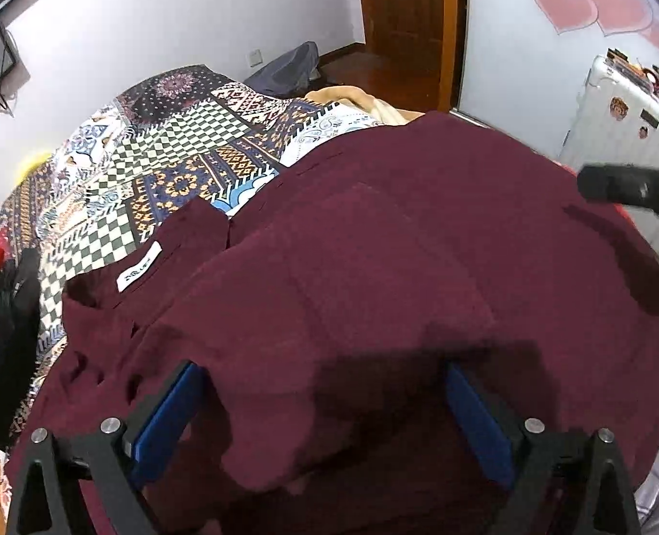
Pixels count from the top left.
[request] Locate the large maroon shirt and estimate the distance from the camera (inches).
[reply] <370, 268>, 5 inches
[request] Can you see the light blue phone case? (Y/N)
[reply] N
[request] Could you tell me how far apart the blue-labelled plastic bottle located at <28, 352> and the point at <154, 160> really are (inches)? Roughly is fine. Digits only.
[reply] Blue-labelled plastic bottle not visible
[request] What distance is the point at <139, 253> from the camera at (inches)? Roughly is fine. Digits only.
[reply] 10
